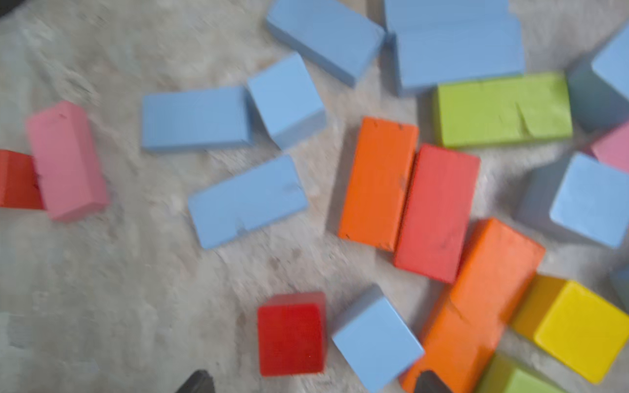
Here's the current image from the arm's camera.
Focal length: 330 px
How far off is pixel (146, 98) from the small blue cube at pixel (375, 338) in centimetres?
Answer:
16.5 centimetres.
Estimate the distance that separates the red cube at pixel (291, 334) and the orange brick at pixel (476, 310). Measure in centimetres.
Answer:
8.6 centimetres.
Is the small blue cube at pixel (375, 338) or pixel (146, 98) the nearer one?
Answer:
The small blue cube at pixel (375, 338).
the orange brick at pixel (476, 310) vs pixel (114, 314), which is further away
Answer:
Pixel (114, 314).
